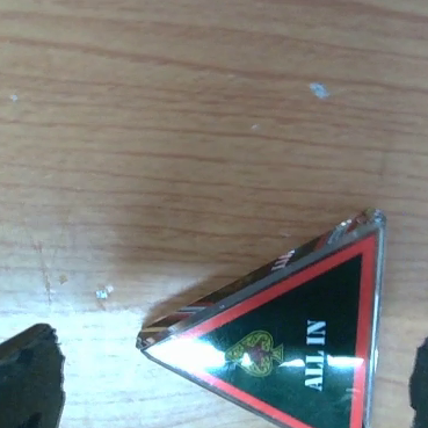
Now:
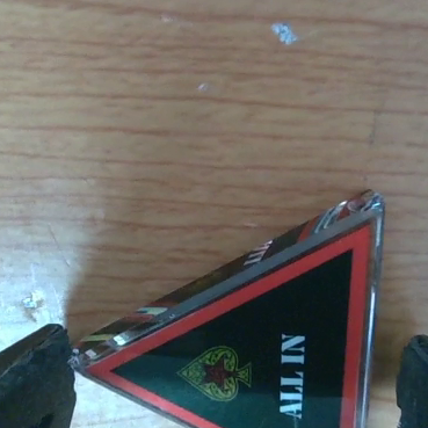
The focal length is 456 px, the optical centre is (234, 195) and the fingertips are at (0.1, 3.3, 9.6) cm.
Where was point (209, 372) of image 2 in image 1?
[249, 352]
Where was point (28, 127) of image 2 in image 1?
[115, 152]
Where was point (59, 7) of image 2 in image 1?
[150, 62]
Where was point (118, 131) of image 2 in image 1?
[187, 158]
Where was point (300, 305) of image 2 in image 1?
[322, 298]
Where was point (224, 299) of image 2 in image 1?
[262, 293]
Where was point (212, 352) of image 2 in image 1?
[253, 335]
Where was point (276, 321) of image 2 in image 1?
[303, 310]
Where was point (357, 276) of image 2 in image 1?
[366, 275]
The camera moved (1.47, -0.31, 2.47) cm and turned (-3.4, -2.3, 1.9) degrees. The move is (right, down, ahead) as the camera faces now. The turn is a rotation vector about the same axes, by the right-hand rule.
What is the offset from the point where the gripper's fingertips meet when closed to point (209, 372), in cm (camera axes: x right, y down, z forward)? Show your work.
Same point in image 1: (249, 352)
Lens distortion: small
Without the rotation = (249, 352) rotated by (3.4, 2.3, -1.9) degrees = (272, 322)
Shift in x = 272 − 209 = 63 px
Pixels from centre = 272 − 234 = 38 px
Depth = (focal length × move right − pixels from centre × move ahead) / shift = (456 × 1.47 − 38 × 2.47) / 63 = (670.32 − 93.86) / 63 = 576.46 / 63 = 9.2 cm
Right of the camera = (x − centre x) × depth / focal length = (209 − 234) × 9.2 / 456 = -0.5 cm
Down from the camera = (y − centre y) × depth / focal length = (372 − 195) × 9.2 / 456 = 3.6 cm
From the fingertips = (right, down, depth) − fingertips = (-0.5, 3.6, 9.2) − (0.1, 3.3, 9.6) = (-0.6, 0.3, -0.4) cm
If I closed now, would that point be between the fingertips? yes
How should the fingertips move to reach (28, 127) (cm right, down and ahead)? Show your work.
Same point in image 1: (115, 152)
Lens distortion: small
Without the rotation = (115, 152) rotated by (3.4, 2.3, -1.9) degrees = (132, 129)
Shift in x = 132 − 28 = 104 px
Pixels from centre = 132 − 234 = -102 px
Depth = (focal length × move right − pixels from centre × move ahead) / shift = (456 × 1.47 − (-102) × 2.47) / 104 = (670.32 − (-251.94)) / 104 = 922.26 / 104 = 8.9 cm
Right of the camera = (x − centre x) × depth / focal length = (28 − 234) × 8.9 / 456 = -4.0 cm
Down from the camera = (y − centre y) × depth / focal length = (127 − 195) × 8.9 / 456 = -1.3 cm
From the fingertips = (right, down, depth) − fingertips = (-4.0, -1.3, 8.9) − (0.1, 3.3, 9.6) = (-4.1, -4.6, -0.7) cm
If I closed now, would that point be between the fingertips? no
